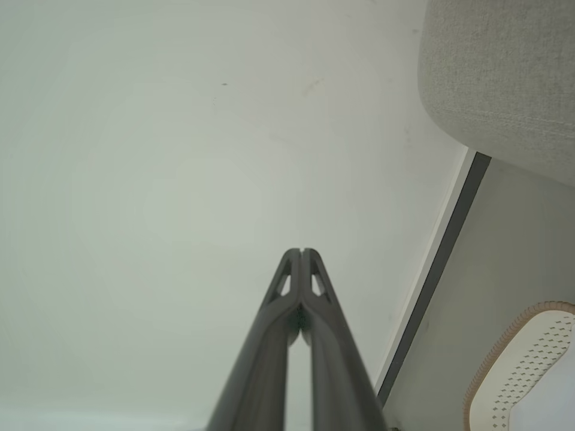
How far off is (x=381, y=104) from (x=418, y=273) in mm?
437

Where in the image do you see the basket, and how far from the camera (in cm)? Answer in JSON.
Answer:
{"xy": [527, 359], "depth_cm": 37.4}

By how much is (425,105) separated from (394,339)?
71.1cm

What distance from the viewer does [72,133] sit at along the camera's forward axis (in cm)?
60.7

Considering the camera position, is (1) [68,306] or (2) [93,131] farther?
(1) [68,306]

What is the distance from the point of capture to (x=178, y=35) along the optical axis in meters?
0.550

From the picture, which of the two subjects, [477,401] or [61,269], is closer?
[477,401]

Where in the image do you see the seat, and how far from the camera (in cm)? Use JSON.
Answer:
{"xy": [569, 90], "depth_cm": 16.2}

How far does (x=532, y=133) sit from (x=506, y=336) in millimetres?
303

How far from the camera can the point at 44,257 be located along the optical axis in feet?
2.309

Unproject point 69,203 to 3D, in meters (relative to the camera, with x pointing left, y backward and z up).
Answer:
(0.476, -0.659, 0.026)

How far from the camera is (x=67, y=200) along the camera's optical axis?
0.657 metres

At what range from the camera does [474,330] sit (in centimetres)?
62.4

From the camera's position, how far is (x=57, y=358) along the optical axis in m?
0.821

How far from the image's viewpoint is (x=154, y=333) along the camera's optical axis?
80.0 centimetres

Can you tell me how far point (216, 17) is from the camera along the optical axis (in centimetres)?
54.1

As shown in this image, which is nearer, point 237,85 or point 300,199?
point 237,85

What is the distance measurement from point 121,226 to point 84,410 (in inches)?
27.75

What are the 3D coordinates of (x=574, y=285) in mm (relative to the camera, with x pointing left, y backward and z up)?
(-465, -425, -112)
